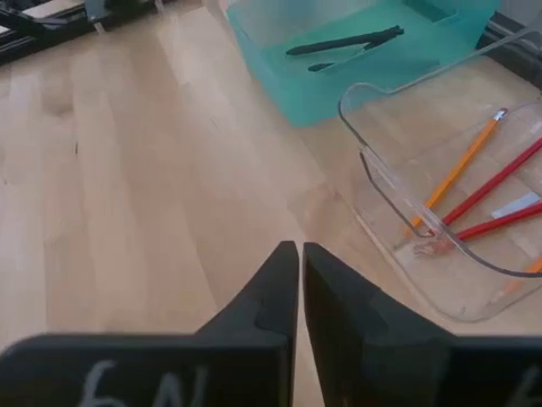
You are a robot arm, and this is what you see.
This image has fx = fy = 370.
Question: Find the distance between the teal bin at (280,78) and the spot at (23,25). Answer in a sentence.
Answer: A straight line from the teal bin at (280,78) to the spot at (23,25) would be 47.7 cm long.

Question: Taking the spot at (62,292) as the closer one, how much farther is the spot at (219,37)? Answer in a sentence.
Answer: The offset in depth of the spot at (219,37) relative to the spot at (62,292) is 20.2 cm.

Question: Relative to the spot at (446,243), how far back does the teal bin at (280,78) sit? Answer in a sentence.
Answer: The additional distance from the camera to the teal bin at (280,78), beyond the spot at (446,243), is 7.5 cm.

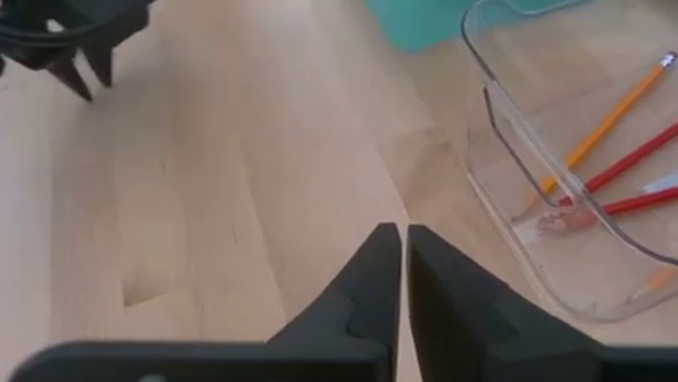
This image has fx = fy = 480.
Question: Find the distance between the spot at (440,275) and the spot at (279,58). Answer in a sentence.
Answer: A straight line from the spot at (440,275) to the spot at (279,58) would be 33.9 cm long.

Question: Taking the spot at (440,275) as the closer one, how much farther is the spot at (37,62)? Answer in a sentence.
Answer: The offset in depth of the spot at (37,62) relative to the spot at (440,275) is 23.4 cm.

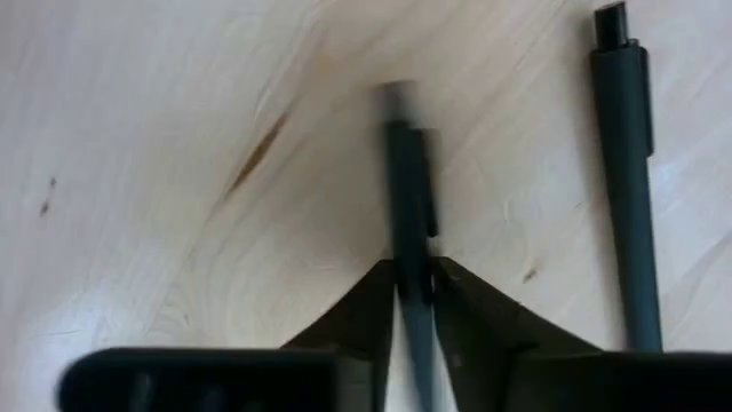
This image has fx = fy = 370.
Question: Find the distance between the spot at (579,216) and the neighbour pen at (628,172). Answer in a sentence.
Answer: A straight line from the spot at (579,216) to the neighbour pen at (628,172) would be 1.7 cm long.

